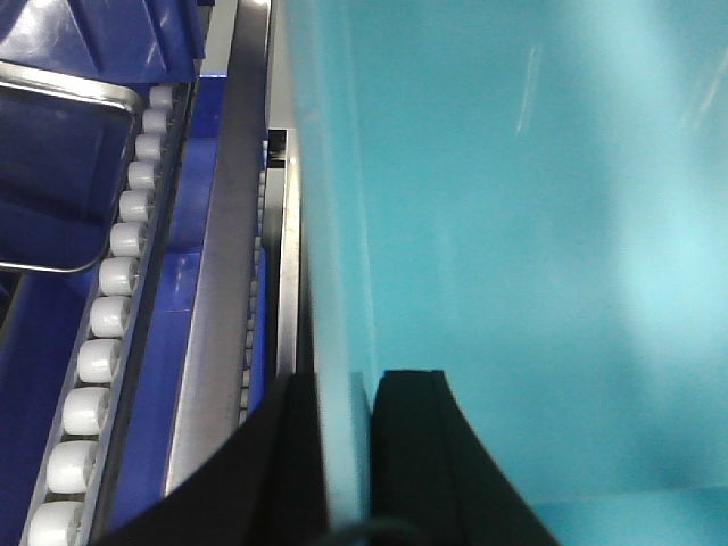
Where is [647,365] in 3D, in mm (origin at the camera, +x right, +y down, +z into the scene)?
(102, 41, 195)

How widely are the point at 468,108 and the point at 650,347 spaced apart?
0.364ft

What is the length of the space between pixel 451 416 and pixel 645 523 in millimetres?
145

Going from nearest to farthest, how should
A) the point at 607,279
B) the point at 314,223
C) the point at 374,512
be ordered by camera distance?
the point at 374,512 < the point at 314,223 < the point at 607,279

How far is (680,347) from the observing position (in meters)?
0.193

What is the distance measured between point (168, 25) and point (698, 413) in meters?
0.457

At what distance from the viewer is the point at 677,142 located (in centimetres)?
19.9

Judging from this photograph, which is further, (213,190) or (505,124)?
(213,190)

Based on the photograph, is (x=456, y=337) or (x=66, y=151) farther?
(x=66, y=151)

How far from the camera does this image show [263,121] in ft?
1.621

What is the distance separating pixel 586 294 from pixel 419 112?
0.319 ft

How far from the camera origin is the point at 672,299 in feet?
0.636

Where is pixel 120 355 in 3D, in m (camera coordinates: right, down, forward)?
(-0.161, 0.075, 0.396)

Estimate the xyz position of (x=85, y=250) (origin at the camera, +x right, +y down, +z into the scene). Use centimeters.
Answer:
(-20.0, 0.2, 42.7)

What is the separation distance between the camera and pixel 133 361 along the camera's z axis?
0.398 meters

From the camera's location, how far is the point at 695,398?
7.62 inches

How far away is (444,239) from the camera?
0.734 ft

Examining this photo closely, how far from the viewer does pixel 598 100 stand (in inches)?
8.12

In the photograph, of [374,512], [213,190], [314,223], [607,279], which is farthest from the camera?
[213,190]

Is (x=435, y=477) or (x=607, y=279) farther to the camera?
(x=607, y=279)

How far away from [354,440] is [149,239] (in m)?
0.423

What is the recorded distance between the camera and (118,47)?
48.6 cm

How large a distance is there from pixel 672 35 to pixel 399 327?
145 millimetres
